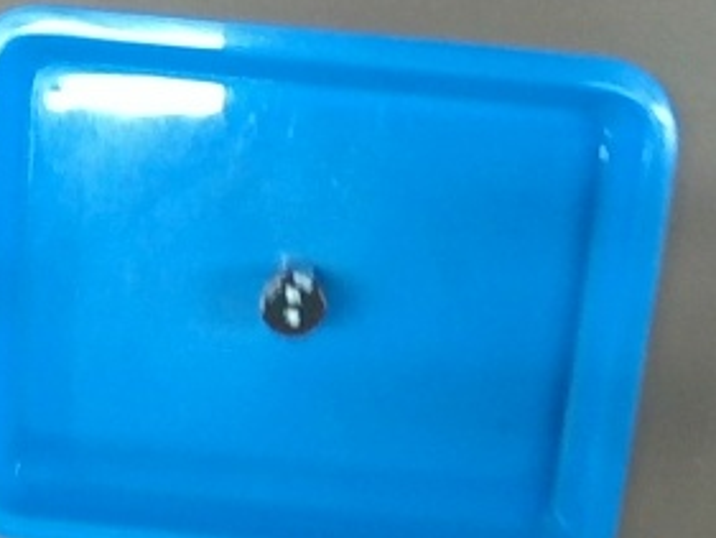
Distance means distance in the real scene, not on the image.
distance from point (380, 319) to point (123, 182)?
14.7 cm.
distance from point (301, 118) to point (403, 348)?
12.7 cm.
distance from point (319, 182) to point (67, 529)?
21.8 cm.
